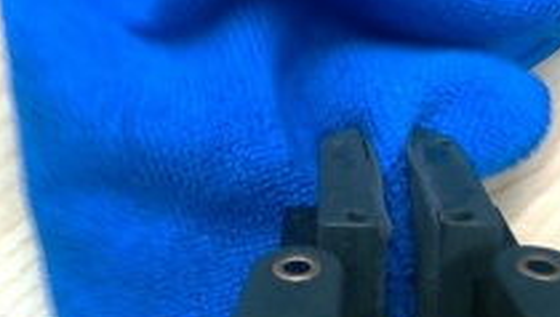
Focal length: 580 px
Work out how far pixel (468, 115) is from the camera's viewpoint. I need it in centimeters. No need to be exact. ~10 centimetres.
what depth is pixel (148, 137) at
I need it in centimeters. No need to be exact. ~10 centimetres.
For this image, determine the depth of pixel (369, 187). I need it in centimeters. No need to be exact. ~8 centimetres.
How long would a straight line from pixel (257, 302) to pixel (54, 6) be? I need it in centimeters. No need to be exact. ~9 centimetres.
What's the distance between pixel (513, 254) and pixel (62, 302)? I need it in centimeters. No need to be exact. ~8 centimetres.
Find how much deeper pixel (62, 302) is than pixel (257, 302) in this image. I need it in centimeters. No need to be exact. ~4 centimetres.
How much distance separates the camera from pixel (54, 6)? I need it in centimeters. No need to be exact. ~12 centimetres.
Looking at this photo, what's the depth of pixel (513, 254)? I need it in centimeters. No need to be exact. ~7 centimetres.
